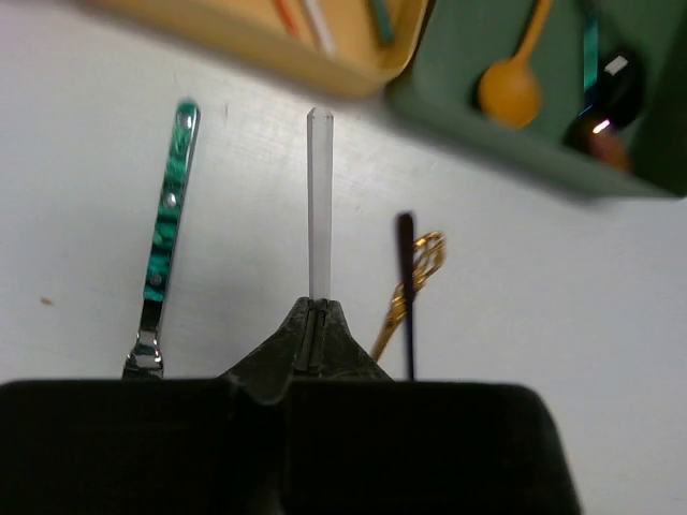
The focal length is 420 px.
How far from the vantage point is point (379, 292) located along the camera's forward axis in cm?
27.7

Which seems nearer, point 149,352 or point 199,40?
point 199,40

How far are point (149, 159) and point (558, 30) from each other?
0.269m

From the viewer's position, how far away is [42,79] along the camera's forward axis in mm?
226

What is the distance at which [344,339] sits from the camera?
0.103 m

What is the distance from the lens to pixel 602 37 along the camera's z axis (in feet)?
0.899

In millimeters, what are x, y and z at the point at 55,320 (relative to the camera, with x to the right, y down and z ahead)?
(-166, 35, 246)

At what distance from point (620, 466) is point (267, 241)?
13.07 inches

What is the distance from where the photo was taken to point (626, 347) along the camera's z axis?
0.318 meters

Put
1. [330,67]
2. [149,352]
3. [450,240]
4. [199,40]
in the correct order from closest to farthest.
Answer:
[330,67] < [199,40] < [149,352] < [450,240]

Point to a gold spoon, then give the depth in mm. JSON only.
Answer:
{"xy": [510, 86], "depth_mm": 259}

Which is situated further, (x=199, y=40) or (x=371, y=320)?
(x=371, y=320)

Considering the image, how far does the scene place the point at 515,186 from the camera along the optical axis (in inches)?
11.13

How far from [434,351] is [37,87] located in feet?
0.938

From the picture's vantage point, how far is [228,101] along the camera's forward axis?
24.4 centimetres

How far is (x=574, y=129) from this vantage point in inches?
11.03

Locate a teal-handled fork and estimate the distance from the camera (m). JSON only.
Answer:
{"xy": [166, 231], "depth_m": 0.241}

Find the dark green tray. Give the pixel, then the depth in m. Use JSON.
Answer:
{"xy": [462, 129], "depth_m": 0.243}

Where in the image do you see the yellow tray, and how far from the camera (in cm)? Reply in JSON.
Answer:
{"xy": [268, 48], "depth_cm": 21.4}

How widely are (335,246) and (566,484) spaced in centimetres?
24.0

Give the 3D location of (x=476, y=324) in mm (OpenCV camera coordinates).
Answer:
(98, 44, 293)

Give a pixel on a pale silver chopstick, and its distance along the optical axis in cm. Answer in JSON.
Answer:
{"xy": [319, 193], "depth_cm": 26.1}
